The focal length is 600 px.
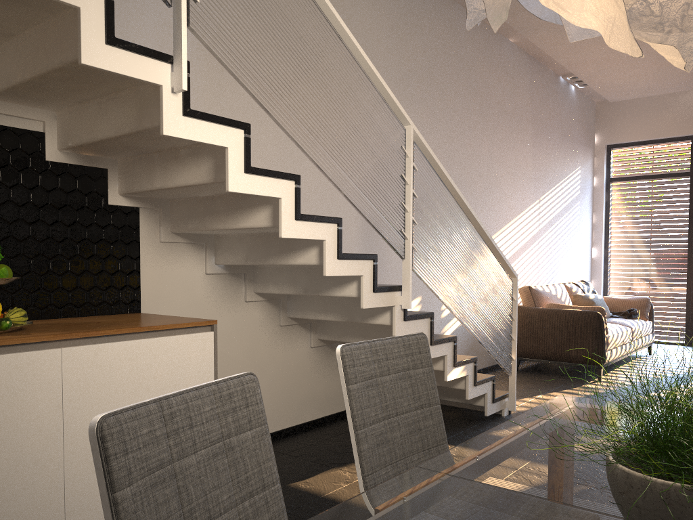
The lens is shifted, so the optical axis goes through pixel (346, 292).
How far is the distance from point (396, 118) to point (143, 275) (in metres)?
1.54

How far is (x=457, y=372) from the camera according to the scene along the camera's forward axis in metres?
3.87

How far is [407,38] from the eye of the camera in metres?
4.90

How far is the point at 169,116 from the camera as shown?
6.95 feet

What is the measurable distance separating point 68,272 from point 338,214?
201 cm

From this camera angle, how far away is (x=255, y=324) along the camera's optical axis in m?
3.69

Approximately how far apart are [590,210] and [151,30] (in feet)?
24.4

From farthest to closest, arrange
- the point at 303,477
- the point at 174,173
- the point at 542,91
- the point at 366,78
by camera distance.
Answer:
the point at 542,91 > the point at 303,477 > the point at 366,78 > the point at 174,173

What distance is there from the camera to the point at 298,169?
12.9 ft

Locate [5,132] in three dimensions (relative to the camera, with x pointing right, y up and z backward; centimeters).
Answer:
(-143, 67, -251)

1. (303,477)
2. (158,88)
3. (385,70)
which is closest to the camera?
(158,88)

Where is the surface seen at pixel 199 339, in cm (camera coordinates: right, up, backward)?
(-64, -20, -260)

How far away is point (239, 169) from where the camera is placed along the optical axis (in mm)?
2378

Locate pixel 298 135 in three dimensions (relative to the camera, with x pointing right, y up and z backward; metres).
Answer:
(-0.21, 0.67, -2.56)

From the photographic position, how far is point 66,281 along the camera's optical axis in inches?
108

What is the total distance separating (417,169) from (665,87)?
610 cm

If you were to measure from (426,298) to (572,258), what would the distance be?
394 centimetres

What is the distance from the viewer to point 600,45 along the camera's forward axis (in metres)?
6.24

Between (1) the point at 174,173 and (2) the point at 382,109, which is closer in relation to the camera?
(1) the point at 174,173

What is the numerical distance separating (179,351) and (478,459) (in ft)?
5.15

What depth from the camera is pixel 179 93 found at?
215cm

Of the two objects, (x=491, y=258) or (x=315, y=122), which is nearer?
(x=315, y=122)

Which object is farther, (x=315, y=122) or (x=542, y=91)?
(x=542, y=91)
